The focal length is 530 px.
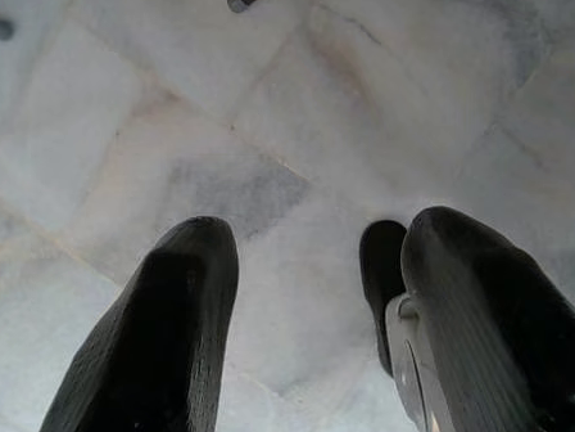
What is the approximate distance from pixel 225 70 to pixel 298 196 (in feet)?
0.65

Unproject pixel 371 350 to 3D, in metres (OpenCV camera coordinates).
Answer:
(0.108, 0.172, 0.675)

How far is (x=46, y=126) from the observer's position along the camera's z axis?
0.71m

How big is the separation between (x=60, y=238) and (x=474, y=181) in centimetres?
55.5

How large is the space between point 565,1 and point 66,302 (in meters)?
0.77

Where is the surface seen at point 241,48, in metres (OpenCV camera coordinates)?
(-0.061, -0.226, 0.696)

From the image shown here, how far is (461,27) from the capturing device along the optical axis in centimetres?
67.8

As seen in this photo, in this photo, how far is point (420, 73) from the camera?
2.233 ft

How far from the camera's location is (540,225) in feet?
2.19

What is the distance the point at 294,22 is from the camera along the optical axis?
0.69 meters

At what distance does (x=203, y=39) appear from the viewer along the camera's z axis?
27.54 inches

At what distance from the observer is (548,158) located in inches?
26.30

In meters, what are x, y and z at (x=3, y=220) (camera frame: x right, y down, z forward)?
(-0.391, 0.006, 0.711)

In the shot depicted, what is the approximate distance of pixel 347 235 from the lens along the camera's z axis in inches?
26.81

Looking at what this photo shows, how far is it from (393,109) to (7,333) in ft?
1.97

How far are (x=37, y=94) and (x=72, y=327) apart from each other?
12.72 inches

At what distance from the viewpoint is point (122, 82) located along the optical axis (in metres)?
0.70

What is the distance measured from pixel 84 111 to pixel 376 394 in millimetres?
542
